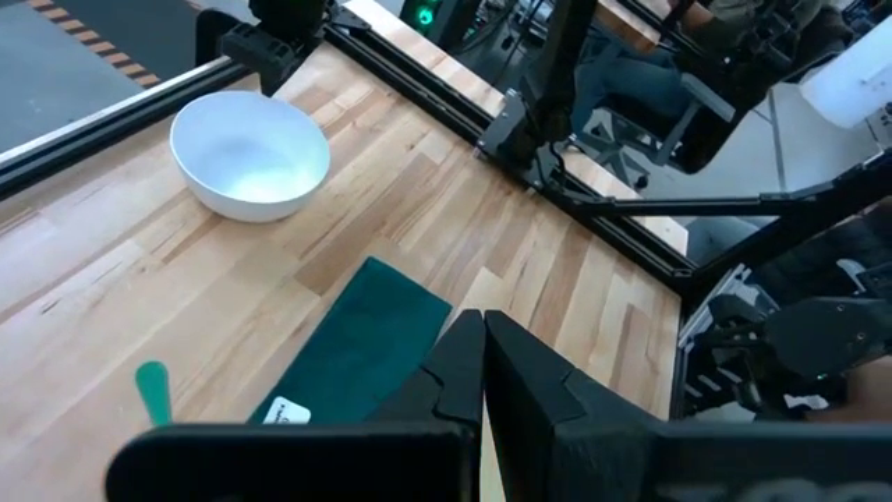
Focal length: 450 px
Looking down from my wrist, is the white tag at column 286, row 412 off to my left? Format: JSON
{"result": true}
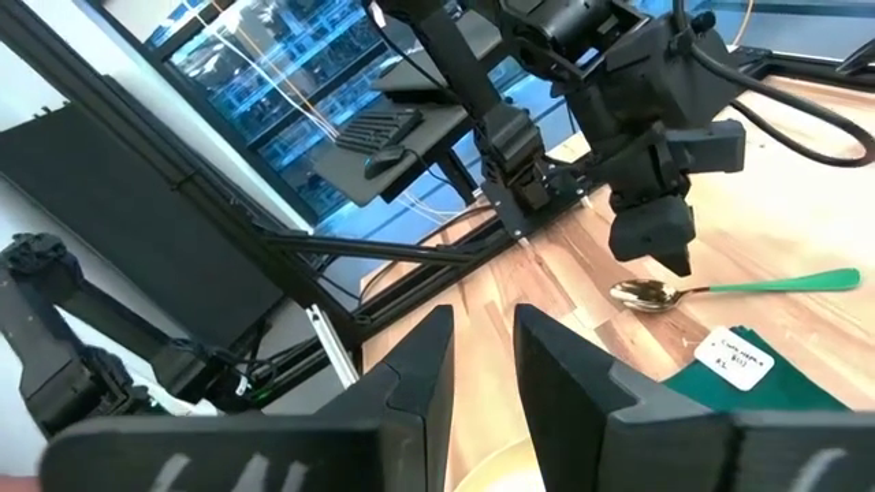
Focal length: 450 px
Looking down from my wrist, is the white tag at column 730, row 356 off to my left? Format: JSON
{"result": false}
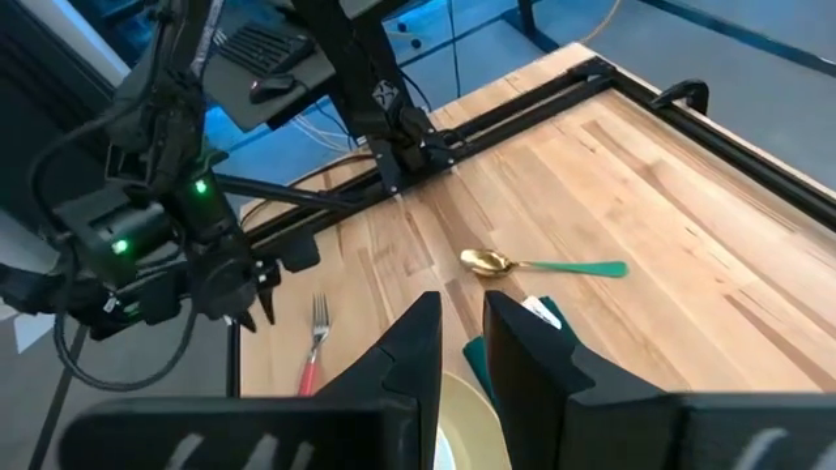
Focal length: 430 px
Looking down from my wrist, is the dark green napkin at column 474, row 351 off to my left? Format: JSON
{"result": false}
